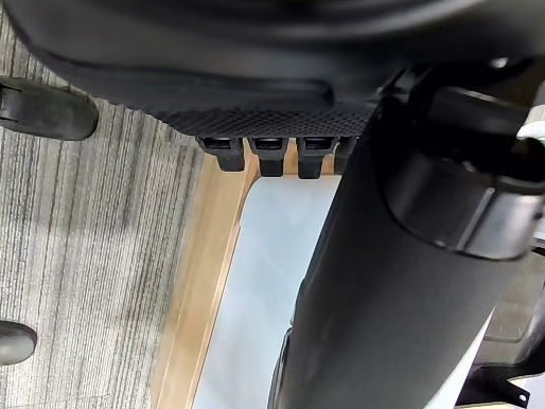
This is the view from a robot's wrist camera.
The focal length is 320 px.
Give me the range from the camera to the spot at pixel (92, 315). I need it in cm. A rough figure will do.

54 centimeters

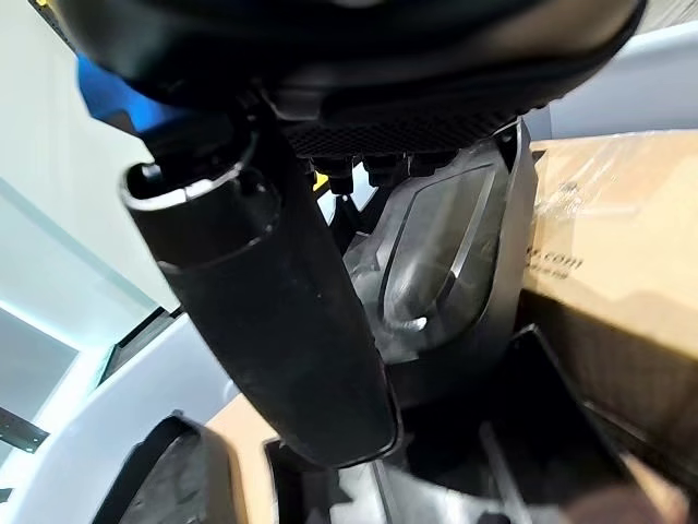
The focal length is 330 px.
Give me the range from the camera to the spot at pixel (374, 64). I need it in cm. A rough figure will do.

5 centimeters

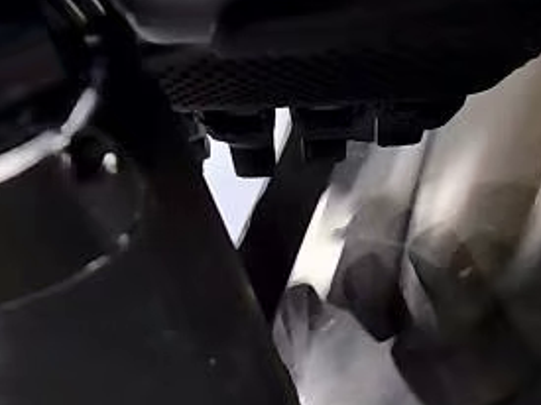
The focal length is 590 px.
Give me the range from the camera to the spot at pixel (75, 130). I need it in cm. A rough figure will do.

5 centimeters

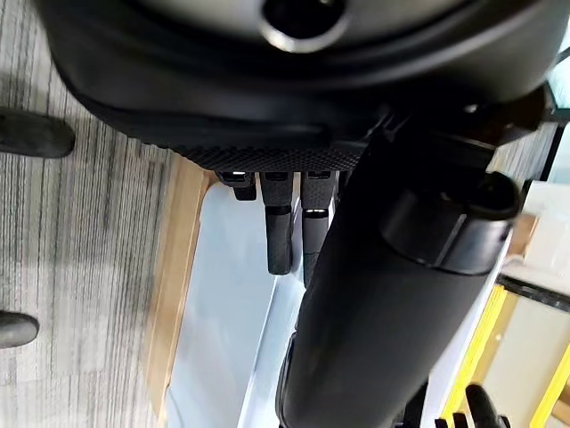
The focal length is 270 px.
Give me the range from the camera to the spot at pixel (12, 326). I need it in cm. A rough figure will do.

45 centimeters

